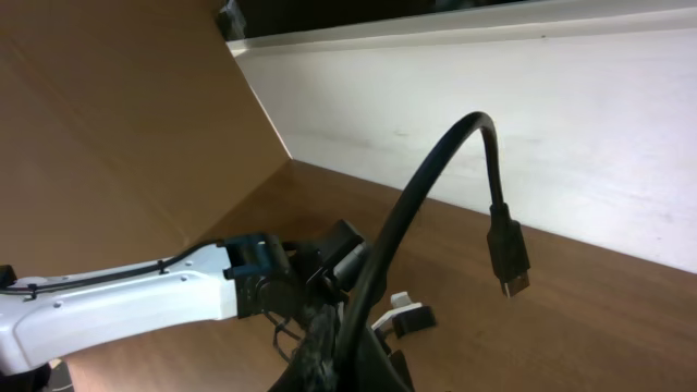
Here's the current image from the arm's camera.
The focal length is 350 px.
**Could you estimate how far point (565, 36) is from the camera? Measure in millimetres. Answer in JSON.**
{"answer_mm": 434}

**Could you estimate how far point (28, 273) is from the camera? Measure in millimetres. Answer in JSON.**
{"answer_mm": 772}

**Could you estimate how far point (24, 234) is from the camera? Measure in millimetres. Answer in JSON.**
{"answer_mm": 754}

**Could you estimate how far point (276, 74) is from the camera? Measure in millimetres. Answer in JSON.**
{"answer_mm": 912}

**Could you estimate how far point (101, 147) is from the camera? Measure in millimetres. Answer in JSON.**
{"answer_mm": 815}

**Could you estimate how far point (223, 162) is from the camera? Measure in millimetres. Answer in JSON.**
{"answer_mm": 1027}

